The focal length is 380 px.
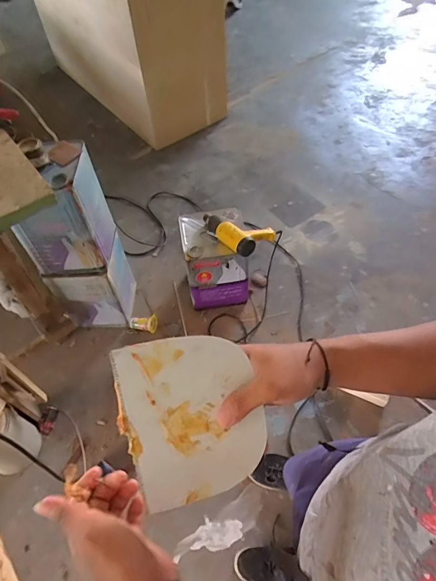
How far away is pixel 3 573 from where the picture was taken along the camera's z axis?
0.59 m

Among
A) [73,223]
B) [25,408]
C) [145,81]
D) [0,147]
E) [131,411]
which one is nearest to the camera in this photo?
[131,411]

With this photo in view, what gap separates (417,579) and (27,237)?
1243 millimetres

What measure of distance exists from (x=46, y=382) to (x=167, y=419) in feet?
4.23

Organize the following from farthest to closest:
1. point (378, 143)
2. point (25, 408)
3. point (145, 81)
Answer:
point (378, 143)
point (145, 81)
point (25, 408)

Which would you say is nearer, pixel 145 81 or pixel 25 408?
pixel 25 408

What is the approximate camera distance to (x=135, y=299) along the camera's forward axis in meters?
1.73

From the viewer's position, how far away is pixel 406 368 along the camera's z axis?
358mm

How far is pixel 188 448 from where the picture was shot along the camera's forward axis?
1.121 ft

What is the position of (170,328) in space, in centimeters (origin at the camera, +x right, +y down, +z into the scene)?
(-20.0, 16.0, 161.2)

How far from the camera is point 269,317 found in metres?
1.59

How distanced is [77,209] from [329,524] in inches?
40.46

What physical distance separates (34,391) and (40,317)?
0.28 meters

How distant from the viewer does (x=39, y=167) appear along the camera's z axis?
3.640ft

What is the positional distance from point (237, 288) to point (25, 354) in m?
0.84

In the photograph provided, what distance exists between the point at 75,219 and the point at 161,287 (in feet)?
2.45

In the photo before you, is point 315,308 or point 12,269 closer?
point 12,269

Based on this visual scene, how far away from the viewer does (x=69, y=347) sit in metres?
1.63

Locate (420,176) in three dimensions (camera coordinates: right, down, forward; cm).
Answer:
(109.5, -61.7, 208.3)

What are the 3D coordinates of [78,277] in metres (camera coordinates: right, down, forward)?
(-0.487, -0.045, 1.342)

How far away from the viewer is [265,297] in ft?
5.46

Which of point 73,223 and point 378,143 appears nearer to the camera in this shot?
point 73,223

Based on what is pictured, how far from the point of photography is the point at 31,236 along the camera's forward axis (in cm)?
119.4
